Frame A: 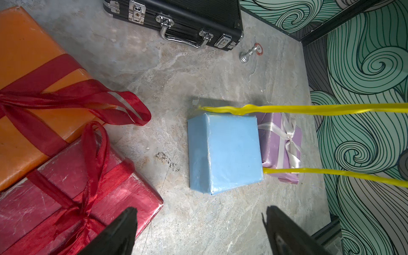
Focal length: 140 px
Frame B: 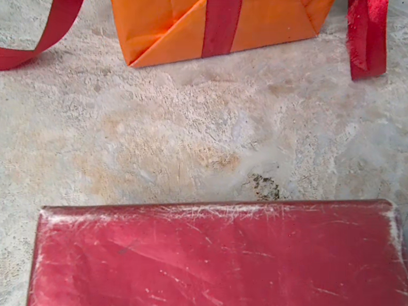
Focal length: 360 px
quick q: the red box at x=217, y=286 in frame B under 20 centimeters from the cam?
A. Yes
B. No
A
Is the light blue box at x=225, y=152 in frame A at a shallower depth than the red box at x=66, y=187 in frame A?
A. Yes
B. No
B
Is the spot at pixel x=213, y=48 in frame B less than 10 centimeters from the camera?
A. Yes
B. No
B
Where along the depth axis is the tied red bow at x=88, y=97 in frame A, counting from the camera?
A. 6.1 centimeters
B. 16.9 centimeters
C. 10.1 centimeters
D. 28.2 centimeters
B
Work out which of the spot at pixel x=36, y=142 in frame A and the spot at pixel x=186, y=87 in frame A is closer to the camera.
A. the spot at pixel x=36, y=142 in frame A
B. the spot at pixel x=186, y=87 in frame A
A
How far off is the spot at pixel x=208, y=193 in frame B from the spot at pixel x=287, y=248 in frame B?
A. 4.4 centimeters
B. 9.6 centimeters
B
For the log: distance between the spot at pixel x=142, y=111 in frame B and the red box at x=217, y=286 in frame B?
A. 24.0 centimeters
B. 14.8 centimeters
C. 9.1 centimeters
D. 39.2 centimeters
B
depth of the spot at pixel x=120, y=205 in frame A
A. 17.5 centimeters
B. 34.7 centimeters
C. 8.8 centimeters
A
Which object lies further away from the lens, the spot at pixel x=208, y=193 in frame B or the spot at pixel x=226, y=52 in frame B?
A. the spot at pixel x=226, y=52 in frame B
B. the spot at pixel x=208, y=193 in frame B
A
